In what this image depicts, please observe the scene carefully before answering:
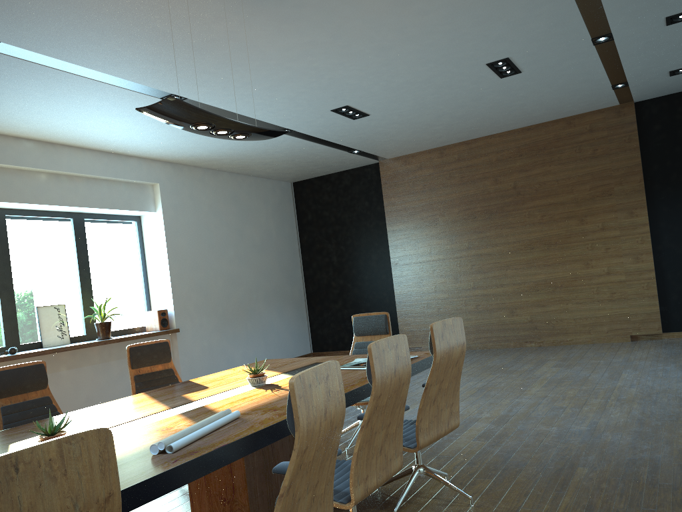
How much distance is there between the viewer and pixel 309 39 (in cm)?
550

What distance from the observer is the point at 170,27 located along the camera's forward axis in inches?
194

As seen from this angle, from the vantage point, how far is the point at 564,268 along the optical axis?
9759 millimetres

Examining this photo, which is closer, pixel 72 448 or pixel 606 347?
pixel 72 448

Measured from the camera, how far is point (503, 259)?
1025 cm

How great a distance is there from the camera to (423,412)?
344 centimetres

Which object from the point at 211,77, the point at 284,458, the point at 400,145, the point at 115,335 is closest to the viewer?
the point at 284,458

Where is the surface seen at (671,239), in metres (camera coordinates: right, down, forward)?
(5.07, -0.68, 9.05)

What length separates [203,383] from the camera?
4.40m

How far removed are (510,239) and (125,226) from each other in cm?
637

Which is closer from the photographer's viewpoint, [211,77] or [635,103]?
[211,77]

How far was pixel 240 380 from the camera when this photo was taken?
14.2 ft

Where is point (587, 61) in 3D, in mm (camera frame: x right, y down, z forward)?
(2933, -2640, 7013)

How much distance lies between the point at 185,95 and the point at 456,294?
19.9 feet

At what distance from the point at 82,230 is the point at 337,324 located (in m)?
5.36

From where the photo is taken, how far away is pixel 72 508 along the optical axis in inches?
52.8

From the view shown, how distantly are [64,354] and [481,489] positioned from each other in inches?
236

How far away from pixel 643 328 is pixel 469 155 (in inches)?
159

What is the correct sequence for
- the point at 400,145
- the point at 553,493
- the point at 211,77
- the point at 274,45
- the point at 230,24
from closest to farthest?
1. the point at 553,493
2. the point at 230,24
3. the point at 274,45
4. the point at 211,77
5. the point at 400,145

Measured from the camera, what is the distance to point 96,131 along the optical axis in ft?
24.4

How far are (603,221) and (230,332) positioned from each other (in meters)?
6.46

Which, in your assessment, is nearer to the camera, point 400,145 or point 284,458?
point 284,458

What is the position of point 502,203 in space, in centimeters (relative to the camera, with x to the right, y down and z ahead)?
(279, -139, 1021)
